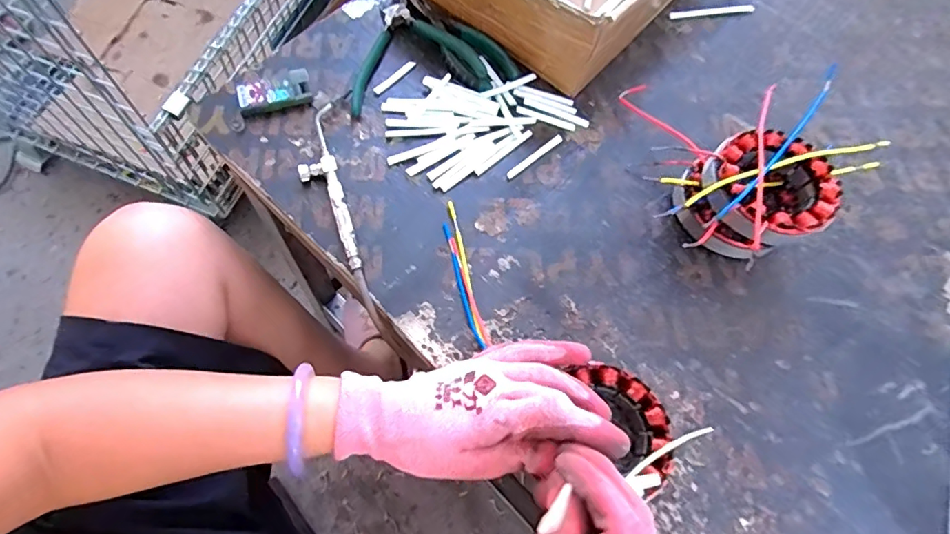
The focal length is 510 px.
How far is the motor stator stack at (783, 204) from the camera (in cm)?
39.8
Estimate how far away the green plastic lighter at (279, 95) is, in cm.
47.3
